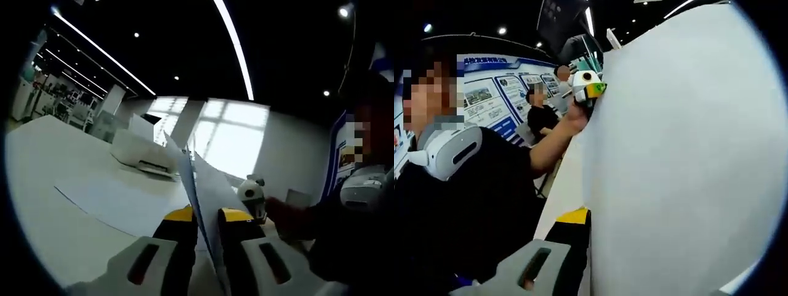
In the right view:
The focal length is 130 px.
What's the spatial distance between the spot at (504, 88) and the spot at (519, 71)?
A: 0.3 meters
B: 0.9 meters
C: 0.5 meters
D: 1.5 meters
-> B
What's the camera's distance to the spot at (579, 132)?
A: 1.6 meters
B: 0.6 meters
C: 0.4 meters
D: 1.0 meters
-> C
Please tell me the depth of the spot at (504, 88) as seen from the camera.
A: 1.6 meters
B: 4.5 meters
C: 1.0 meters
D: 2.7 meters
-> A
